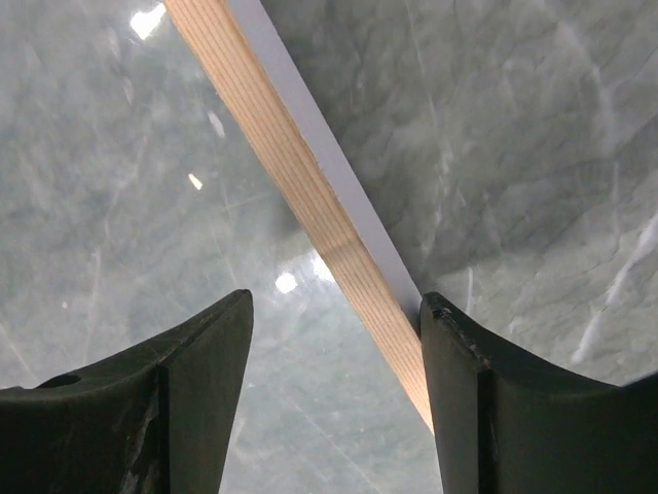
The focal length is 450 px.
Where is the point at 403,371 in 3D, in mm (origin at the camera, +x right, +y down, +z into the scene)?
(27, 44, 158)

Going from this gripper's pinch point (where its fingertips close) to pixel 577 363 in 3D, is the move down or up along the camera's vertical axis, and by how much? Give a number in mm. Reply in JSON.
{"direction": "down", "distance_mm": 26}

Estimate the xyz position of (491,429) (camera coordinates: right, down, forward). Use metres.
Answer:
(0.027, 0.031, 0.073)

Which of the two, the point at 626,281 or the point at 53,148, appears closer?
the point at 626,281

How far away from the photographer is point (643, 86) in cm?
11.5

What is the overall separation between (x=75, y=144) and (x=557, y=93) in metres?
0.164

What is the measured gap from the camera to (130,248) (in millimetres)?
188

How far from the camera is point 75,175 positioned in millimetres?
175

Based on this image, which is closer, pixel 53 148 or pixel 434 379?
pixel 434 379

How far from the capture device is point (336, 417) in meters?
0.211

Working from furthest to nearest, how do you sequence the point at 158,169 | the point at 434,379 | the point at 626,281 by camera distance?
the point at 158,169
the point at 626,281
the point at 434,379

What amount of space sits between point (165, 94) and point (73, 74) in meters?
0.033

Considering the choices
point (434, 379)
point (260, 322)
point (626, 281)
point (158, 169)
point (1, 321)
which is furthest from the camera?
point (1, 321)

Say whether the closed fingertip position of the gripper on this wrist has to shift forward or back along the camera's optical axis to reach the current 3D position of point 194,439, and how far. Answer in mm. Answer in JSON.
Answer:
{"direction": "back", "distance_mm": 50}

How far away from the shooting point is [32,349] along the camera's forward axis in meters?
0.241

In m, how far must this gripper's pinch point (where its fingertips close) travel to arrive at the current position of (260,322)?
0.054

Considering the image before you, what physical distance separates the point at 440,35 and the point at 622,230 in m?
0.083

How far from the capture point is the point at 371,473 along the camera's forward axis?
228 mm

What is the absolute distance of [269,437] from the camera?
23.2 centimetres

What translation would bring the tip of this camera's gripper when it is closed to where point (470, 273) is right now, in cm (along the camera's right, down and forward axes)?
(4.8, -0.9, 0.6)

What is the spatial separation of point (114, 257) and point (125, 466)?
0.458 ft

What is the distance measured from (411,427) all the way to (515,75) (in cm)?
15.5

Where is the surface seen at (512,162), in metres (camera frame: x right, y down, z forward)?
(0.056, -0.026, 0.133)

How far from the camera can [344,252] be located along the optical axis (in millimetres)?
136

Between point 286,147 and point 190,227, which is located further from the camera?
point 190,227

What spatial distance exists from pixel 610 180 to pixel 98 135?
0.564 ft

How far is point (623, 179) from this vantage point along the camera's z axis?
12.7cm
